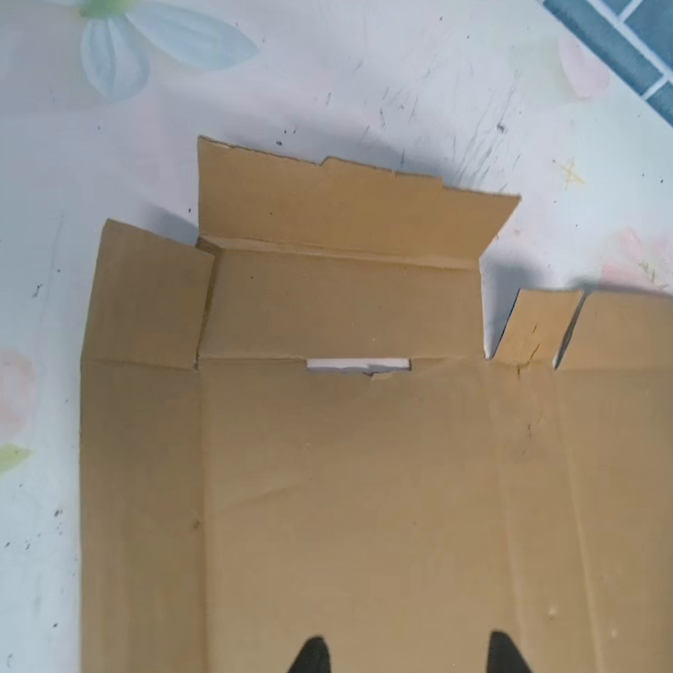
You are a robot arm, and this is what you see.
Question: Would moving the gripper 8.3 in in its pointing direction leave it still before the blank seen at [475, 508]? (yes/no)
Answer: no

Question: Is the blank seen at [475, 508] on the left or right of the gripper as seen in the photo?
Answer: right

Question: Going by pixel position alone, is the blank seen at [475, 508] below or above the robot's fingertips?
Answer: above

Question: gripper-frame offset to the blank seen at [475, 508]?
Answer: right 1.7 in, down 3.3 in and forward 5.5 in

